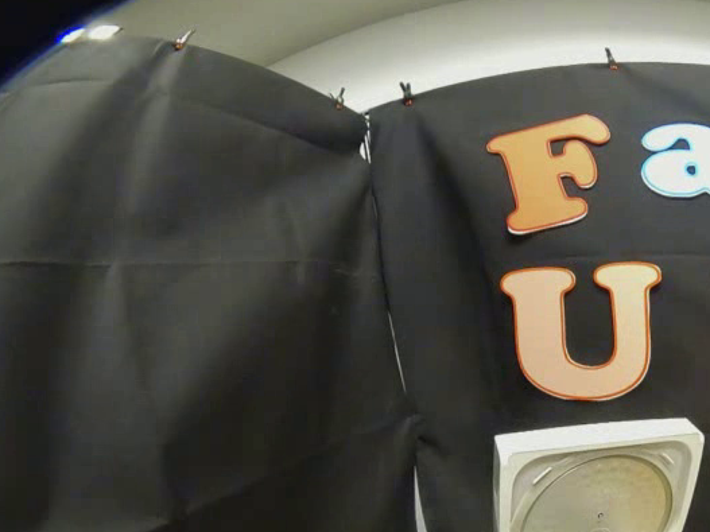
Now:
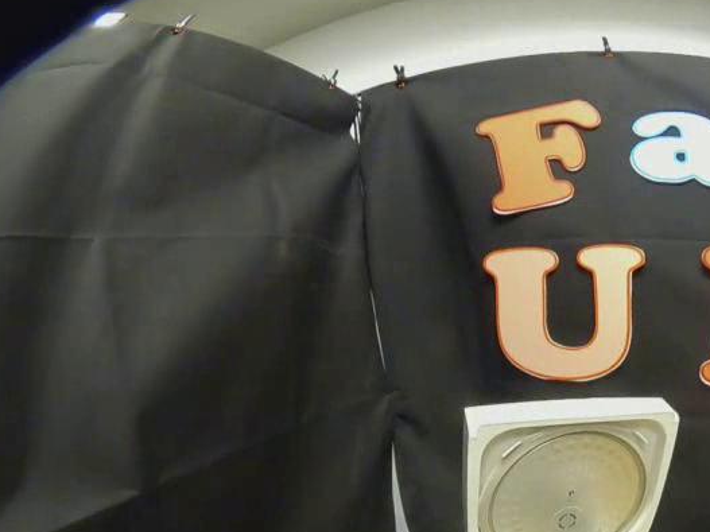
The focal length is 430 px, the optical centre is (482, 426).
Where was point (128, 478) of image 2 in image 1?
[156, 507]
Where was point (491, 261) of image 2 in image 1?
[508, 282]
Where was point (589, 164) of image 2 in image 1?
[601, 181]
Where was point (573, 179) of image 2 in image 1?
[586, 196]
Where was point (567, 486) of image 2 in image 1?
[596, 509]
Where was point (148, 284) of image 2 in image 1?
[168, 312]
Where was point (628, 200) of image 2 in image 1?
[641, 215]
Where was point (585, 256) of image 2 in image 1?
[602, 275]
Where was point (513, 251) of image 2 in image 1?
[530, 271]
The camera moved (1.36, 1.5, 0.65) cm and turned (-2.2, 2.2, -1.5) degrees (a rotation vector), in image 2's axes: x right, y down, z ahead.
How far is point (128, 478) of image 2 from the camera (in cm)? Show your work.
Same point in image 1: (156, 507)
Lens distortion: too large to triangulate
Depth by eye ~ 44.4 cm
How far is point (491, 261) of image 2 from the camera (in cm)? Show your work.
Same point in image 1: (508, 282)
Lens distortion: too large to triangulate
Depth by eye ~ 86.4 cm
